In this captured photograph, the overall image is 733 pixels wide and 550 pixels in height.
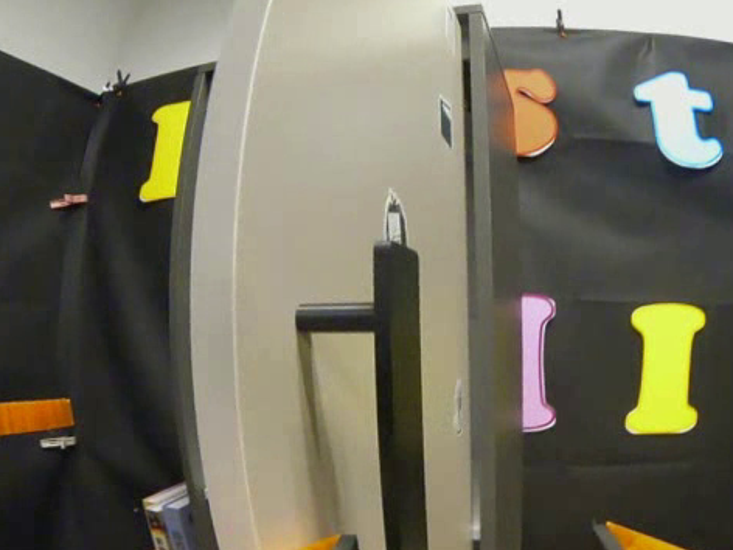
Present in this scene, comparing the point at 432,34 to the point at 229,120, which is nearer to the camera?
the point at 229,120

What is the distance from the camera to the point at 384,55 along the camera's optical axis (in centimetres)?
24.8

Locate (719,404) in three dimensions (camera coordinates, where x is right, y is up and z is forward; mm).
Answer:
(740, -308, 822)

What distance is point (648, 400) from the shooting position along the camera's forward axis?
0.88 metres

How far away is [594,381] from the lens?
36.07 inches

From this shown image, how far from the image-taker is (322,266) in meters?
0.17

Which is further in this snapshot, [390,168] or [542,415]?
[542,415]

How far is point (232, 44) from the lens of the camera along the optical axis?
0.14m

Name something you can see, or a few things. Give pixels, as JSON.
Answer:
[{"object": "cabinet door", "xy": [302, 205]}]

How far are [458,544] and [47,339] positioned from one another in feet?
4.09

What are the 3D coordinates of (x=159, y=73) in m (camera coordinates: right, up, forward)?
(-0.678, 0.714, 1.353)

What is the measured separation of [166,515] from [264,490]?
704 mm

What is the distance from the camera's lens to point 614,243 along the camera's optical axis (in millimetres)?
941

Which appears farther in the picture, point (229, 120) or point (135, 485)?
point (135, 485)

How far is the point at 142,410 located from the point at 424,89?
1171mm

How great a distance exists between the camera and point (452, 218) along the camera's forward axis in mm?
388

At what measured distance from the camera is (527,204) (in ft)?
3.29

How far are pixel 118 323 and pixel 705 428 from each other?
1440 mm
